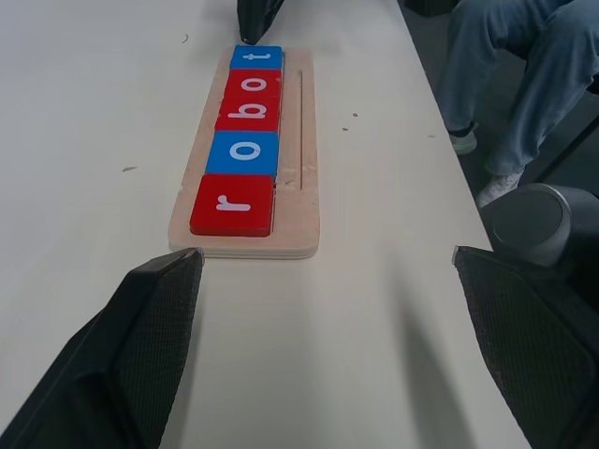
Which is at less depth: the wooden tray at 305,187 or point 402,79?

wooden tray at 305,187

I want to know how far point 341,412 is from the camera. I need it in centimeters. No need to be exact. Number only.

13

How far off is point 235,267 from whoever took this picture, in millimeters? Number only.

164

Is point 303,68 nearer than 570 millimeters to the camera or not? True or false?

true

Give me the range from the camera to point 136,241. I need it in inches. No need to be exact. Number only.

7

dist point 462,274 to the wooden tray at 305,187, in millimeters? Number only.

104

